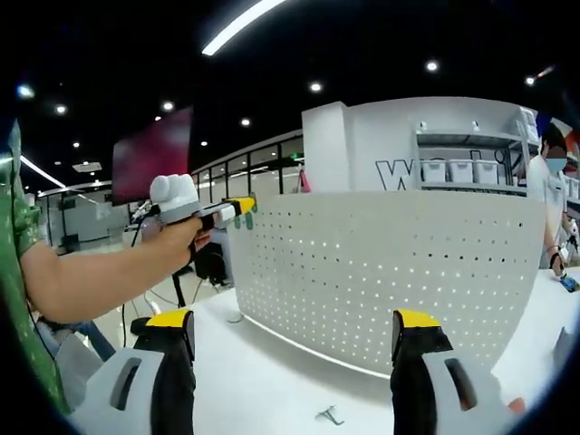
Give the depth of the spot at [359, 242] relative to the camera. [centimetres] Depth: 29.0 cm.
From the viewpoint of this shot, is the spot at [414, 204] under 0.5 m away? yep
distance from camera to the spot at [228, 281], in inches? Roughly 100.5 in.
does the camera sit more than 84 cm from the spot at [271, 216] nope
